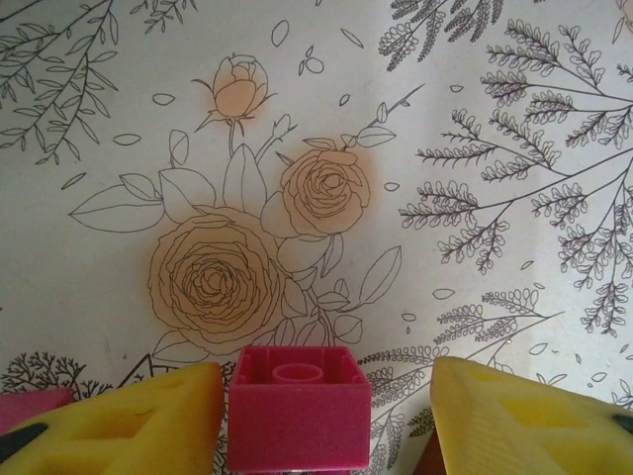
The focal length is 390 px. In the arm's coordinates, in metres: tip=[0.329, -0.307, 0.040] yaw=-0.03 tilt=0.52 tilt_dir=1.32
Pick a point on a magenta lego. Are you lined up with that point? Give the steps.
Magenta lego: at (301, 416)
Spot straight below the gripper: (327, 379)
Error right in the image ≈ -0.007 m
Error up in the image ≈ -0.003 m
Image right, in the arm's axes = (cos(yaw), sin(yaw)) = (cos(-0.03), sin(-0.03)) = (1.000, -0.030)
Image up, in the arm's axes = (-sin(yaw), cos(yaw)) = (0.030, 1.000)
Move = error right × image right + error up × image up = -0.007 × (1.000, -0.030) + (-0.003) × (0.030, 1.000) = (-0.007, -0.003) m
New position = tip + move = (0.329, -0.307) + (-0.007, -0.003) = (0.322, -0.310) m
Length of the move = √((-0.007)² + (-0.003)²) = 0.008 m
Lined up (within 0.02 m)? 0.008 < 0.02, so yes
